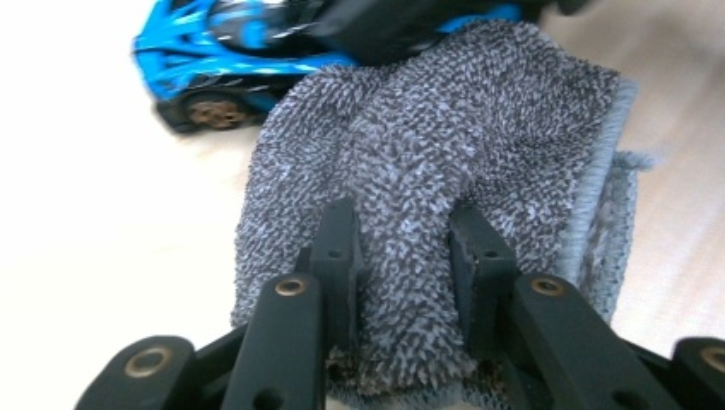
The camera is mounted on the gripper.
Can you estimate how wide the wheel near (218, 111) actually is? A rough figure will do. The wheel near (218, 111): about 0.02 metres.
